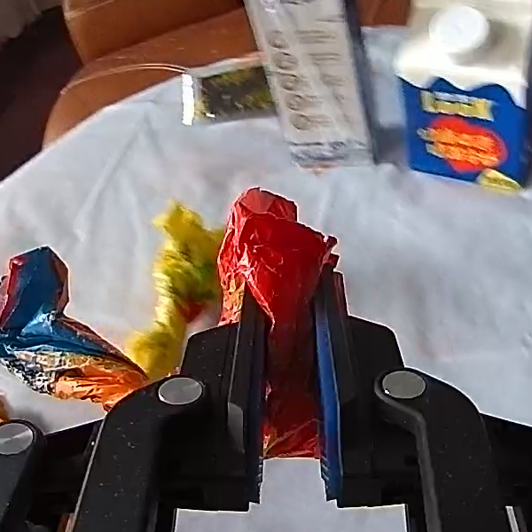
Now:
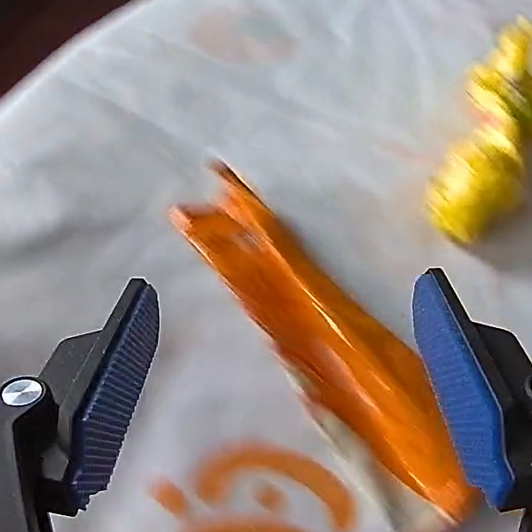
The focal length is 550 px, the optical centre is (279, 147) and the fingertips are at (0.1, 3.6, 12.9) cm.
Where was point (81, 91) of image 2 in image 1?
out of view
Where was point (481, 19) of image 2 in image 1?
[195, 170]
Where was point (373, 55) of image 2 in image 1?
[102, 244]
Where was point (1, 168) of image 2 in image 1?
out of view
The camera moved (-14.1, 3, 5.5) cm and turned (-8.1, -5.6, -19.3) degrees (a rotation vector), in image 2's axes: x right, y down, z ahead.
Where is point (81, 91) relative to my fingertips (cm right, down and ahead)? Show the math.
Match in image 1: out of view, so can't triangulate
Depth by eye ≈ 27.2 cm
Right of the camera ≈ -10.3 cm
Down from the camera ≈ -2.9 cm
Offset = (right, down, depth) - fingertips = (-10.3, -2.9, 27.2) - (0.1, 3.6, 12.9) = (-10.4, -6.5, 14.3) cm
If I closed now, would that point be between the fingertips? no
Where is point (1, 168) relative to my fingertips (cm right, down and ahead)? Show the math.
Match in image 1: out of view, so can't triangulate
Depth by eye ≈ 22.6 cm
Right of the camera ≈ -12.6 cm
Down from the camera ≈ 1.0 cm
Offset = (right, down, depth) - fingertips = (-12.6, 1.0, 22.6) - (0.1, 3.6, 12.9) = (-12.7, -2.6, 9.7) cm
If I closed now, would that point be between the fingertips? no
